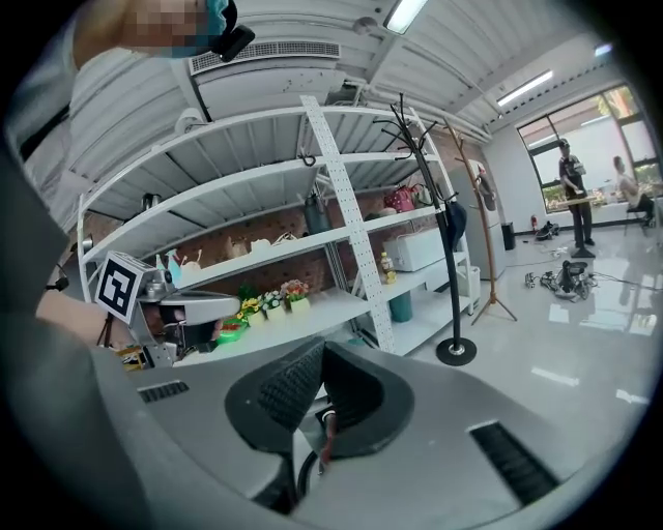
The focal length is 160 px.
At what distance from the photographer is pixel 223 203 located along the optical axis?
0.858 meters

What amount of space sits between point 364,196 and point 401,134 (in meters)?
0.757

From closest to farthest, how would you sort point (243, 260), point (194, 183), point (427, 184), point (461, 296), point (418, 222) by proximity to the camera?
point (243, 260) < point (427, 184) < point (194, 183) < point (461, 296) < point (418, 222)

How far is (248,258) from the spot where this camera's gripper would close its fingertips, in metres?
0.680

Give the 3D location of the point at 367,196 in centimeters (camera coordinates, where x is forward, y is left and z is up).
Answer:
(152.1, -39.7, 71.9)

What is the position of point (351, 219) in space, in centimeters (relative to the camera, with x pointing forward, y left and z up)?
(80.1, -11.9, 23.9)

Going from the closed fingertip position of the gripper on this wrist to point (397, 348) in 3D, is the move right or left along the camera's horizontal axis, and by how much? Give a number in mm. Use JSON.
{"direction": "right", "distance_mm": 471}

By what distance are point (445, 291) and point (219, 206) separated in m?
2.333

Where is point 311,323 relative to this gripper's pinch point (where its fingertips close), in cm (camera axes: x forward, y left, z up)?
(67.5, 8.6, -25.2)

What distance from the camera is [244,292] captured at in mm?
1004

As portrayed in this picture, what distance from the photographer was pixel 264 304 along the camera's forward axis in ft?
2.954

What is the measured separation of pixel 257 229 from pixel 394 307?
1.336 m

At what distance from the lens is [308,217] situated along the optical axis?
815mm

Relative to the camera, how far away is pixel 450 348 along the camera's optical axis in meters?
0.886

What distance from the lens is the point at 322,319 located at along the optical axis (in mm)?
796

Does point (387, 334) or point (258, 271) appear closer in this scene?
point (387, 334)

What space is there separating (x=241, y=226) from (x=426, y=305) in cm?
182.8

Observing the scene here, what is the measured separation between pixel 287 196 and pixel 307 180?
23.8cm

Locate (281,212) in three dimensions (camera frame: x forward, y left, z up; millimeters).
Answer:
(1328, 429, 471)

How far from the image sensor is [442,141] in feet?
6.541

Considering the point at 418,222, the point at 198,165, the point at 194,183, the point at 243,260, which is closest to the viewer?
the point at 243,260

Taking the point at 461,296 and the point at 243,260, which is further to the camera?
the point at 461,296

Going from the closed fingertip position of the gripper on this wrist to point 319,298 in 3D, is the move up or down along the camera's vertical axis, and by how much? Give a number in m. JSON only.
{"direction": "down", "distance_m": 0.202}

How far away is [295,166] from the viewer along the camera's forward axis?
717 millimetres

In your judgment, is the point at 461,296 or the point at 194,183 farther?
the point at 461,296

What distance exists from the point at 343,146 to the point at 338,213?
2.174 feet

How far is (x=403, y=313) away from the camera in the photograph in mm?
1167
